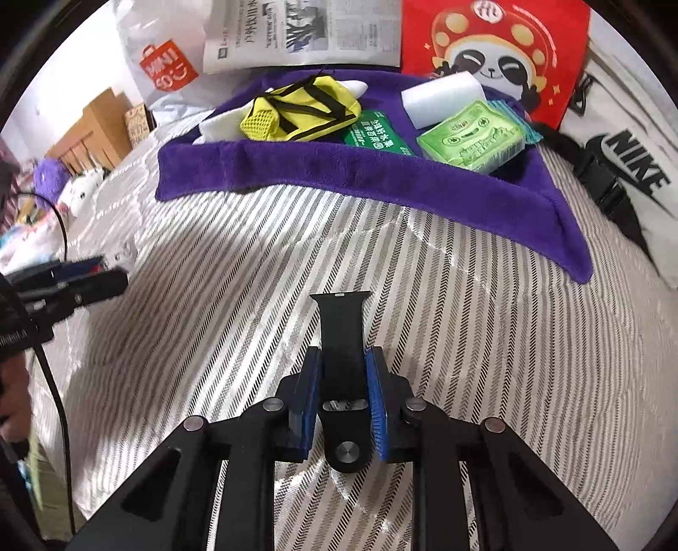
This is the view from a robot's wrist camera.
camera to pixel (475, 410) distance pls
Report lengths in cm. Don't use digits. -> eleven centimetres
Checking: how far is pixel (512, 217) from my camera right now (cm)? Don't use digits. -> fourteen centimetres
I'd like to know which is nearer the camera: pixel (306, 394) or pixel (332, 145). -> pixel (306, 394)
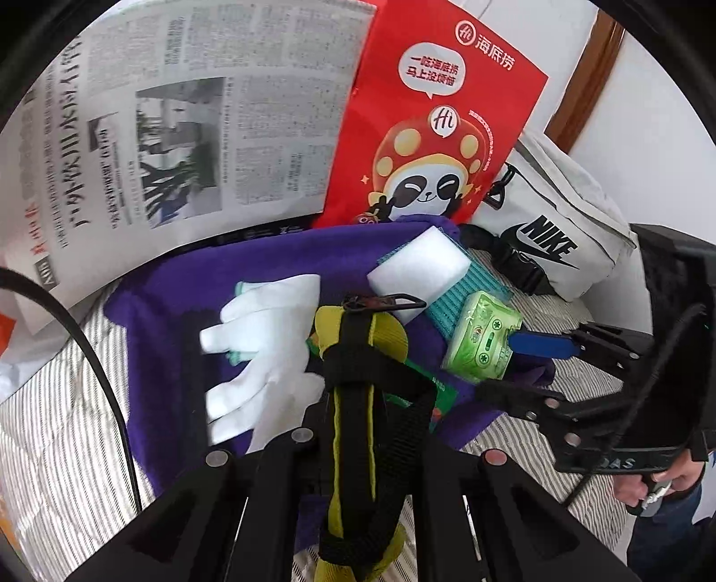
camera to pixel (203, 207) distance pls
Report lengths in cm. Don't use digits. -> seventeen centimetres
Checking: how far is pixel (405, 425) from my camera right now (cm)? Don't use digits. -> nine centimetres
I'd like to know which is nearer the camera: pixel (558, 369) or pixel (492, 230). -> pixel (558, 369)
